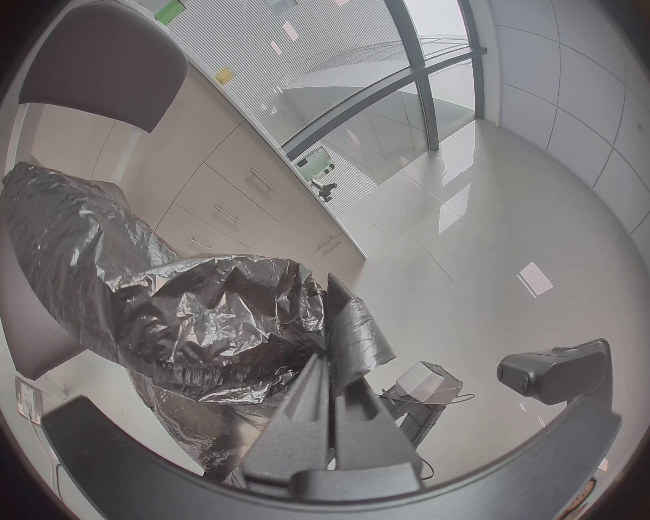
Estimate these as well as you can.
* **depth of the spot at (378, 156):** 142 cm
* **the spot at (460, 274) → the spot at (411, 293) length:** 36 cm
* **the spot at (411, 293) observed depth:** 118 cm
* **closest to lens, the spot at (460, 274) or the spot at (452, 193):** the spot at (460, 274)
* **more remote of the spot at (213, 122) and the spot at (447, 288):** the spot at (447, 288)
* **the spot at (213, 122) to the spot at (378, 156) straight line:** 134 cm
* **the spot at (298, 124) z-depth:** 105 cm
